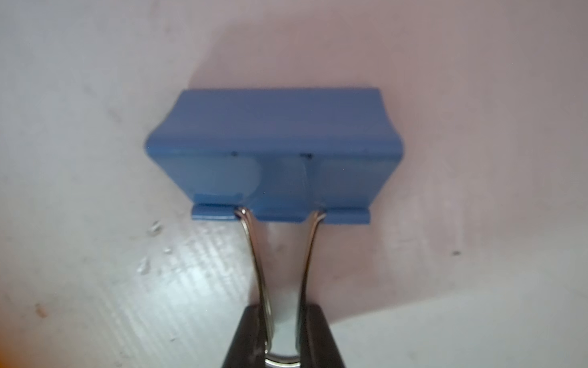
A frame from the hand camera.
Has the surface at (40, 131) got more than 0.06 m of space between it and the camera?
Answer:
yes
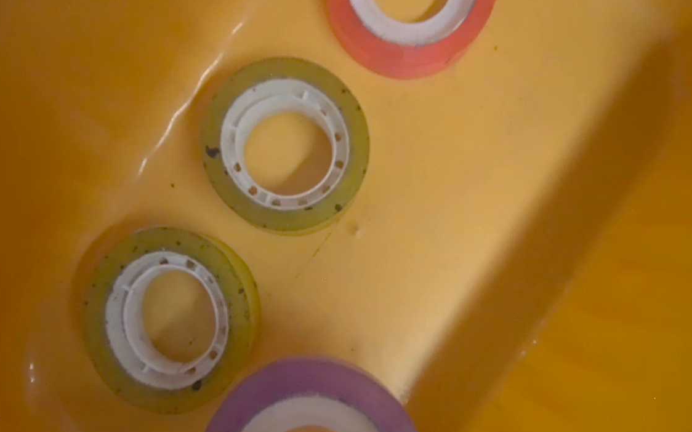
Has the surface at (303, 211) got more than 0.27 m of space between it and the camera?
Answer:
no
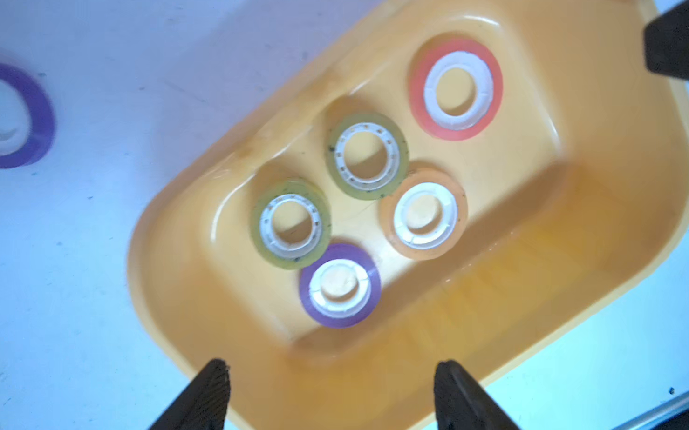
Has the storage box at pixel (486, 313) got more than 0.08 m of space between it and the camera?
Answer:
yes
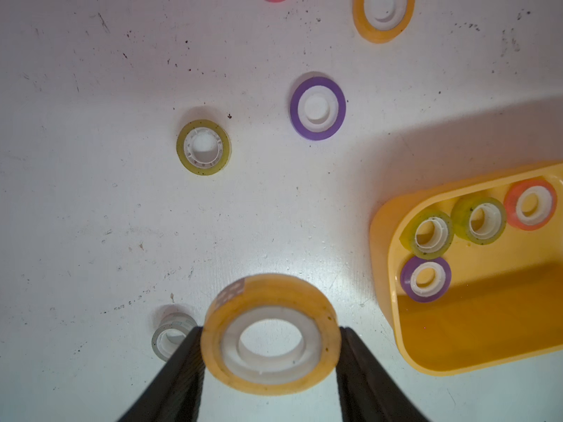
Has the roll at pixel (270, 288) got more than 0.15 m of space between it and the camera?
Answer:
no
